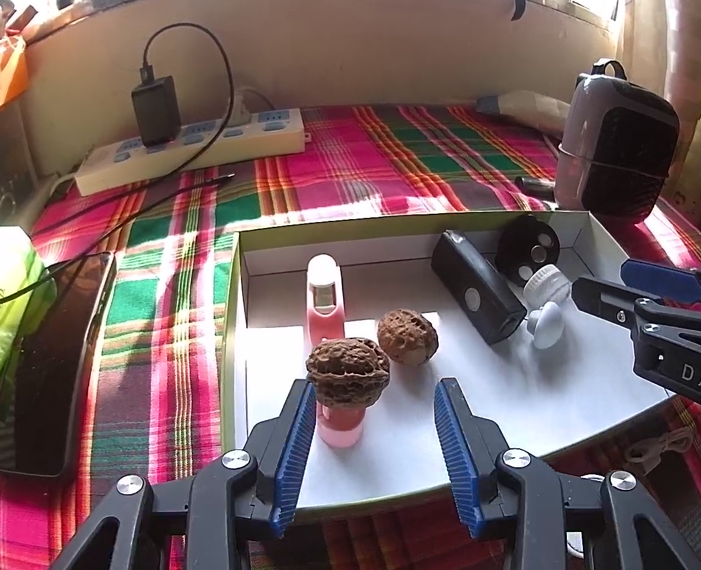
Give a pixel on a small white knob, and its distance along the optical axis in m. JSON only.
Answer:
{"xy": [547, 320], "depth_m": 0.169}

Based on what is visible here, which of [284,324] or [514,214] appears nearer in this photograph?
[284,324]

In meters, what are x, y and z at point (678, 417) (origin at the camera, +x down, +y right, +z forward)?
(0.079, 0.196, 0.143)

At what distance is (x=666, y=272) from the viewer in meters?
0.148

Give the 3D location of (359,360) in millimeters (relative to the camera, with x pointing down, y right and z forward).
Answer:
(27, 3, 128)

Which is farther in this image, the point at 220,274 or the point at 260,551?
the point at 220,274

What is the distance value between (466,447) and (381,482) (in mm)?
70

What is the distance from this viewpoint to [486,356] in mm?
180

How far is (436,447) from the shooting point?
0.146 m

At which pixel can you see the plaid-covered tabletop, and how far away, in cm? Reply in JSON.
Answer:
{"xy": [375, 160], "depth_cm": 34.0}

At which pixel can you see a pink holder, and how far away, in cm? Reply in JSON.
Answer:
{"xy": [324, 296], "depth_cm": 18.1}

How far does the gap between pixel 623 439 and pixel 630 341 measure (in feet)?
0.242

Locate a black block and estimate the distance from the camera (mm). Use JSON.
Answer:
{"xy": [476, 290], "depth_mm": 185}

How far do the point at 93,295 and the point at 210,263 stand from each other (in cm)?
8.3

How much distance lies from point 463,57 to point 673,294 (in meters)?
0.438

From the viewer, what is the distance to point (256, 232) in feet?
0.645

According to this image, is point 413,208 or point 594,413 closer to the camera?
point 594,413

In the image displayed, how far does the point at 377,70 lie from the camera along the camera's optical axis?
430 millimetres

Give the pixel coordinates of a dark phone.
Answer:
[48,361]

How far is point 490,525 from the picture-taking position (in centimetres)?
6.1

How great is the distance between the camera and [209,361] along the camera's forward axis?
17.7cm

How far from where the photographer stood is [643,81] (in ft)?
1.134
